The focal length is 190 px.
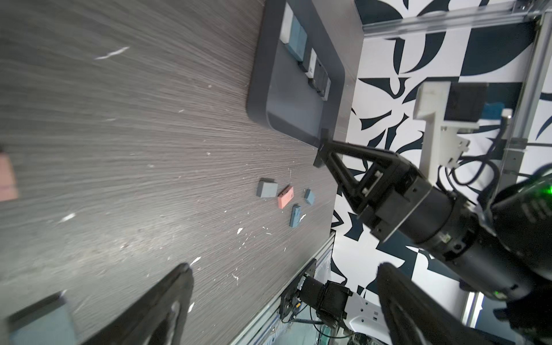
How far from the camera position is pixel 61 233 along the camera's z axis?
0.14 meters

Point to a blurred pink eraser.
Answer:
(6, 176)

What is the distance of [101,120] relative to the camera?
14.5 cm

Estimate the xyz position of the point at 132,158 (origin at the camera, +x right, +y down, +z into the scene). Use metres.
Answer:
(-0.128, -0.006, 0.165)

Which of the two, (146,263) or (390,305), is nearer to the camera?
(390,305)

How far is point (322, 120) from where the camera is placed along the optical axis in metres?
0.48

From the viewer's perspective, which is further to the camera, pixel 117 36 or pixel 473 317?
pixel 473 317

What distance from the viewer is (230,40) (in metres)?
0.22

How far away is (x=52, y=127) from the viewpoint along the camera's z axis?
126 mm

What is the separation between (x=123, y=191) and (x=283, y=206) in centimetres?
27.2

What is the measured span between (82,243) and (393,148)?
0.80 m

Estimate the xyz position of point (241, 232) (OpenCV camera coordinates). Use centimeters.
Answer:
(-6.3, 9.9, 30.8)

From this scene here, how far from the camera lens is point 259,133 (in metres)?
0.30

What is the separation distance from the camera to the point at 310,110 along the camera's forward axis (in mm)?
428

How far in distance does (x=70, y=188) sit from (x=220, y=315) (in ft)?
0.88

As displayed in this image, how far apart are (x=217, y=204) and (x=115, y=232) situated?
0.352ft

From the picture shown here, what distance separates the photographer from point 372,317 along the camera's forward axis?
1.377ft

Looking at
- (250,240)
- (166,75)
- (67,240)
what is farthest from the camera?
(250,240)
